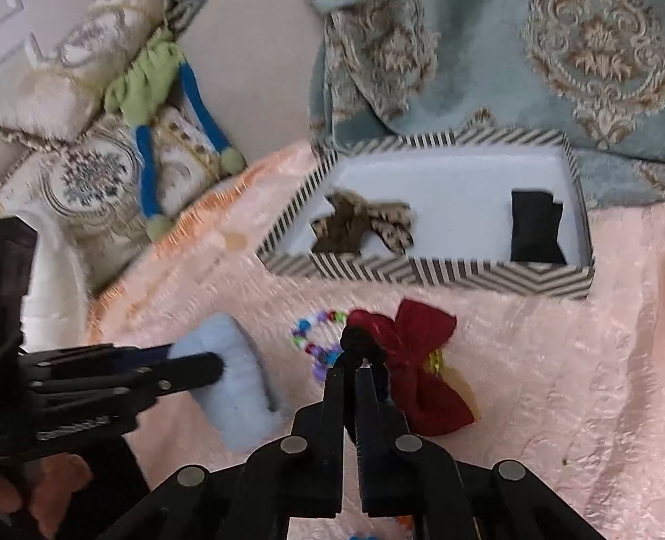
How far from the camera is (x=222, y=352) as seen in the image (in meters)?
0.181

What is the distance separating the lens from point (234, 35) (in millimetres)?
601

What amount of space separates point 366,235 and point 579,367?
0.252 m

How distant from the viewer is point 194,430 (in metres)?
0.244

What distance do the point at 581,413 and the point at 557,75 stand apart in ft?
1.237

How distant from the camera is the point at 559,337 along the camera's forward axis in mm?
193

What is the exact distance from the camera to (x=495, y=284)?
238mm

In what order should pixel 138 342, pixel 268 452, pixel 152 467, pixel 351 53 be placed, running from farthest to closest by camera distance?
pixel 351 53 > pixel 138 342 > pixel 152 467 > pixel 268 452

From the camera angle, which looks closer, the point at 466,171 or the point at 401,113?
the point at 466,171

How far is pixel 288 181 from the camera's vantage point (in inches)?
21.95

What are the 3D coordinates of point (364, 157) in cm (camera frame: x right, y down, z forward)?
(4.7, -16.8, 47.0)

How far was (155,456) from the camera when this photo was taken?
0.238 m

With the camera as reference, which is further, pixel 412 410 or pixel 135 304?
pixel 135 304

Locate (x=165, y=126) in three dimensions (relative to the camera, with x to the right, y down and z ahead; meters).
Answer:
(-0.455, -0.399, 0.760)

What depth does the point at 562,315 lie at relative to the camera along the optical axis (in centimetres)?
20.4

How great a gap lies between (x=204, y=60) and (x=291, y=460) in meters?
0.932

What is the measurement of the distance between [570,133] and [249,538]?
1.494 ft

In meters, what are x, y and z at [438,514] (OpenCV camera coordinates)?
(0.021, 0.048, 0.049)

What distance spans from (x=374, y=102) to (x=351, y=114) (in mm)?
46

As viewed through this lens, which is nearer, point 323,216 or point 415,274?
point 415,274

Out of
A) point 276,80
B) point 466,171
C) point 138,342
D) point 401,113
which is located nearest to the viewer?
point 138,342

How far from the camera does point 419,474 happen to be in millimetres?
62

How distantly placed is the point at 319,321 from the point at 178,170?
673mm
